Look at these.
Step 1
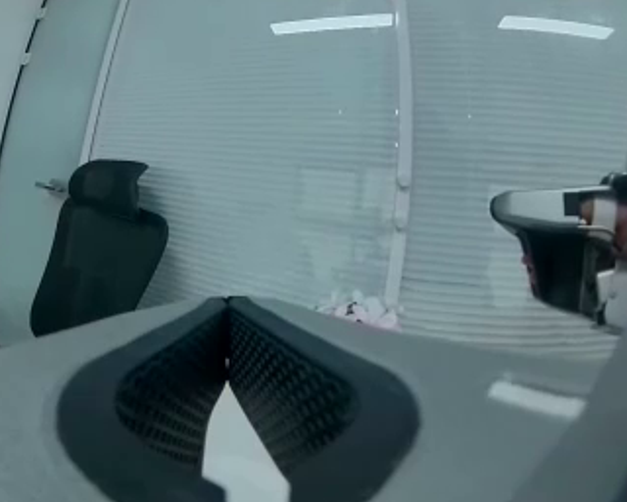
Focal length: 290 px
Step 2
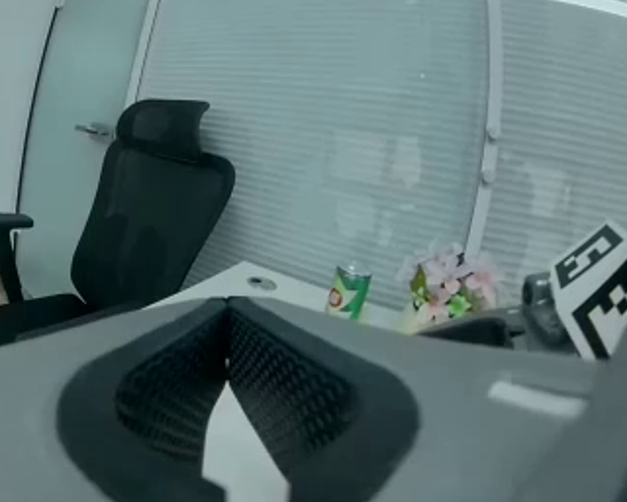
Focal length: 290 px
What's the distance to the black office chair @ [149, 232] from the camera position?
704 mm
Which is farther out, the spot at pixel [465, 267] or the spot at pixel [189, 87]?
the spot at pixel [189, 87]
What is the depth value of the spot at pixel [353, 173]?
734 mm
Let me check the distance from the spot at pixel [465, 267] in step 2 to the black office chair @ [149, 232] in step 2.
697 mm
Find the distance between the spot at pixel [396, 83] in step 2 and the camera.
662 mm
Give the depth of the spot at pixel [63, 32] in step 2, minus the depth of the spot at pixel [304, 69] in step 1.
122 mm
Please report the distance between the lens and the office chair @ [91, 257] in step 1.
738 mm
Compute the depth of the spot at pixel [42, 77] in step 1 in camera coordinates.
904 mm
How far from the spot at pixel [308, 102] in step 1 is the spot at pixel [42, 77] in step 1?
1434 mm
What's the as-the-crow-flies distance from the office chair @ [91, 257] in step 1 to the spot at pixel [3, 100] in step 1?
1362 mm
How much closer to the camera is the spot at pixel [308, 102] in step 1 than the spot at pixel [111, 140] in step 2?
136 mm
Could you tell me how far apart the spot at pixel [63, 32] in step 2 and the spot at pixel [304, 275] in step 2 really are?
1646 mm
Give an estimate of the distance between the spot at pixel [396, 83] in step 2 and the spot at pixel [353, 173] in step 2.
249 mm
